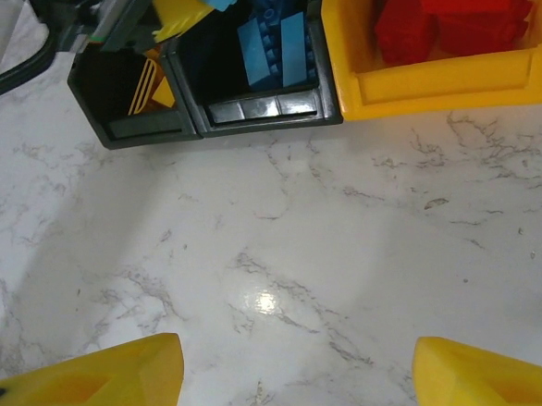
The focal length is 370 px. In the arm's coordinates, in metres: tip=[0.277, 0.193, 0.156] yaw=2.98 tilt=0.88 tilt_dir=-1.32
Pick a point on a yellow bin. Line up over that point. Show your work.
Yellow bin: pixel (523, 76)
Going straight down, the gripper lands at: (404, 351)
Gap right in the picture ~ 0.083 m
Gap up in the picture ~ 0.137 m
Picture right, in the arm's axes = (cos(yaw), sin(yaw)) = (cos(2.98), sin(2.98)) = (-0.987, 0.161)
Picture up, in the arm's axes = (-sin(yaw), cos(yaw)) = (-0.161, -0.987)
Move = gap right * picture right + gap up * picture up = 0.083 * (-0.987, 0.161) + 0.137 * (-0.161, -0.987) = (-0.104, -0.122) m
Target = tip + move = (0.277, 0.193) + (-0.104, -0.122) = (0.173, 0.071) m
Distance to move = sqrt((-0.104)**2 + (-0.122)**2) = 0.160 m
Lined up to begin with (within 0.02 m)? 0.160 >= 0.02, so no
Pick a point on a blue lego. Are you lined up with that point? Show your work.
Blue lego: pixel (292, 25)
Going straight down, the gripper lands at: (404, 351)
Gap right in the picture ~ -0.052 m
Gap up in the picture ~ 0.234 m
Picture right, in the arm's axes = (cos(yaw), sin(yaw)) = (cos(2.98), sin(2.98)) = (-0.987, 0.161)
Picture up, in the arm's axes = (-sin(yaw), cos(yaw)) = (-0.161, -0.987)
Move = gap right * picture right + gap up * picture up = -0.052 * (-0.987, 0.161) + 0.234 * (-0.161, -0.987) = (0.014, -0.239) m
Target = tip + move = (0.277, 0.193) + (0.014, -0.239) = (0.291, -0.046) m
Distance to move = sqrt(0.014**2 + (-0.239)**2) = 0.239 m
Lined up (within 0.02 m)? 0.239 >= 0.02, so no
